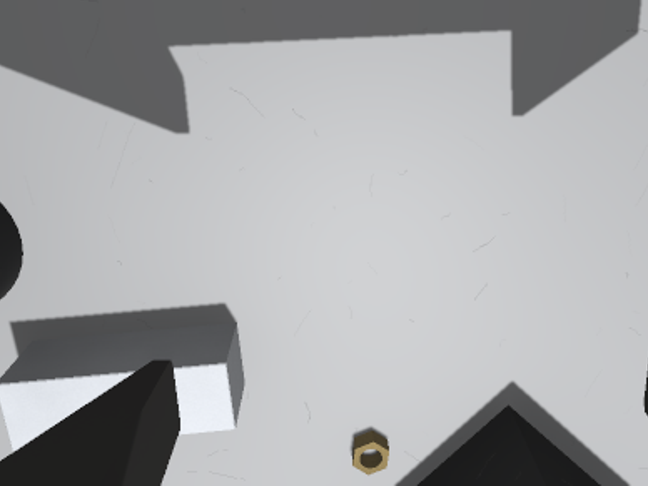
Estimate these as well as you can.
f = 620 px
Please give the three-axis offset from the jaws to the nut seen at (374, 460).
3 millimeters to the left; 98 millimeters down; 93 millimeters forward
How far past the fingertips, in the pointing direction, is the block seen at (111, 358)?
77 millimeters
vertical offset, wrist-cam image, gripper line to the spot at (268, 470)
103 millimeters down
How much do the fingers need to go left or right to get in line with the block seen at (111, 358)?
89 millimeters to the left
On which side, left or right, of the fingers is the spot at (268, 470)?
left
